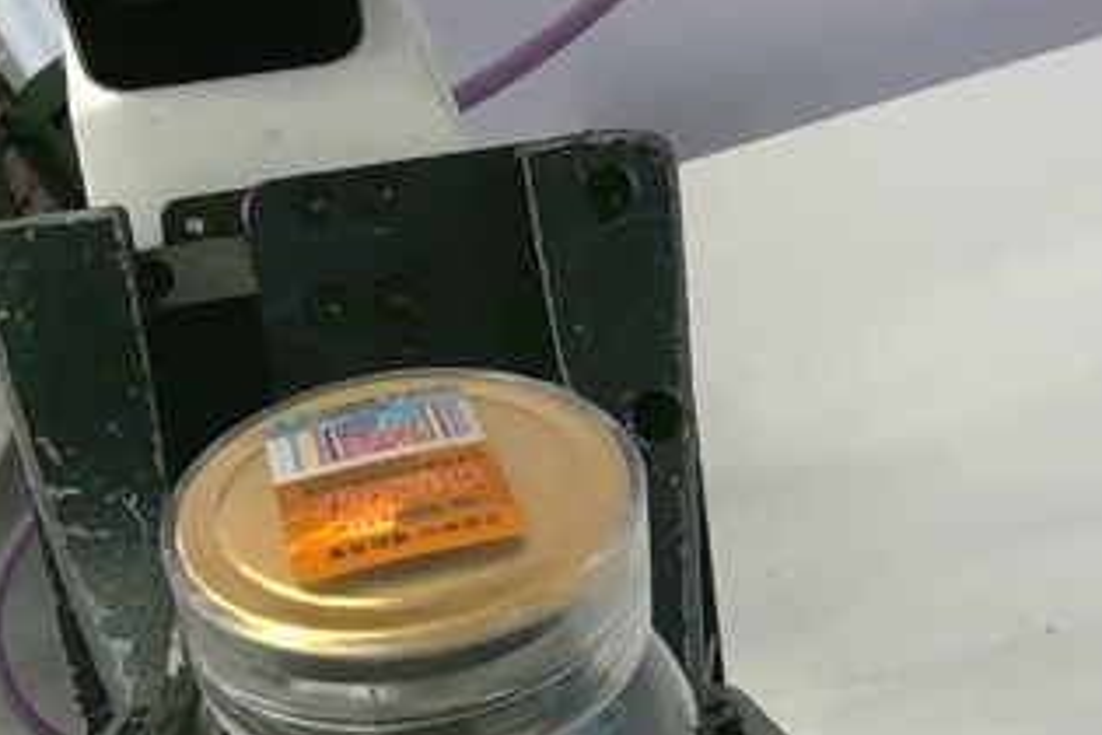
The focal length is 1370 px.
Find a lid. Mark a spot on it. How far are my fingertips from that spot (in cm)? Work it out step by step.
Where the fingertips would meet: at (469, 709), depth ≈ 14.9 cm
Lid: at (404, 551), depth ≈ 10.5 cm
Ahead = object depth − fingertip depth = 10.5 − 14.9 = -4.4 cm
Right of the fingertips ≈ -0.4 cm
Down from the fingertips ≈ -1.7 cm
Distance = √(ahead² + right² + down²) = √((-4.4)² + (-0.4)² + (-1.7)²) = 4.7 cm
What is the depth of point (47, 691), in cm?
68.1
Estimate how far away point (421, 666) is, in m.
0.099
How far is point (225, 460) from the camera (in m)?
0.119
